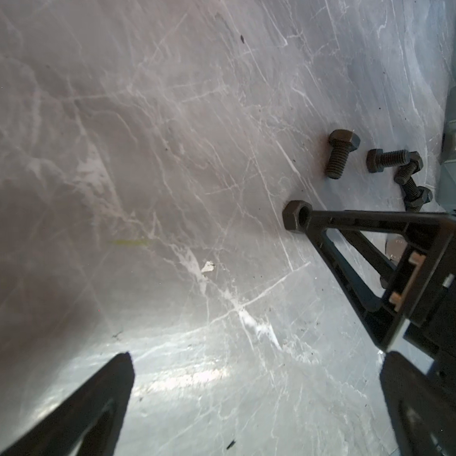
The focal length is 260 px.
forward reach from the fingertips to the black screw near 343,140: 0.144 meters
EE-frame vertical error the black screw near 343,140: 0.048 meters up
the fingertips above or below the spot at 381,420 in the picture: Above
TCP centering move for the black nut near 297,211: 0.029 meters right / 0.012 meters up
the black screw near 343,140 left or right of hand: Right
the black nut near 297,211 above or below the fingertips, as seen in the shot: Above
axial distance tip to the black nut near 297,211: 0.100 meters
